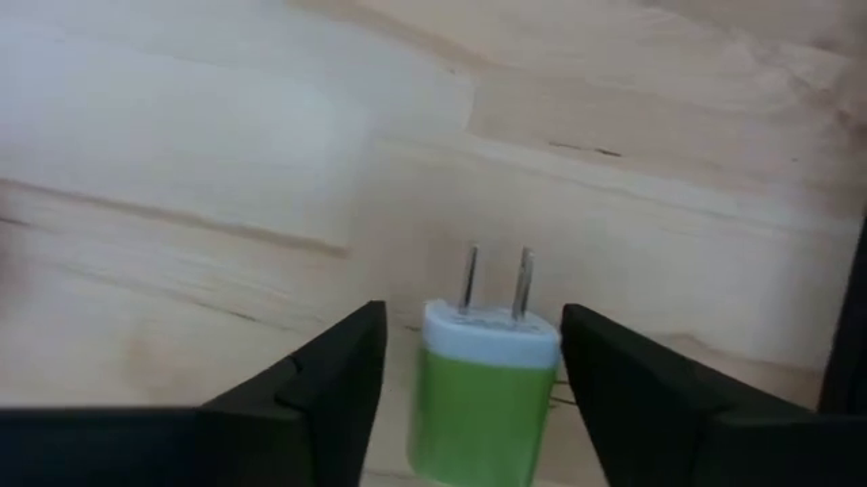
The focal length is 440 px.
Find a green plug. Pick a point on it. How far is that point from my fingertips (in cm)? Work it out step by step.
Where the fingertips would meet: pixel (475, 321), depth ≈ 10.9 cm
Green plug: pixel (482, 398), depth ≈ 8.7 cm
Forward = object depth - fingertip depth = 8.7 - 10.9 = -2.2 cm
Right of the fingertips ≈ -0.1 cm
Down from the fingertips ≈ 1.2 cm
Straight-line distance = sqrt(forward^2 + right^2 + down^2) = sqrt((-2.2)^2 + (-0.1)^2 + 1.2^2) = 2.5 cm
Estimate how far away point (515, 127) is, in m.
0.114
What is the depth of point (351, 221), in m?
0.113
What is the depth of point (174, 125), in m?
0.109
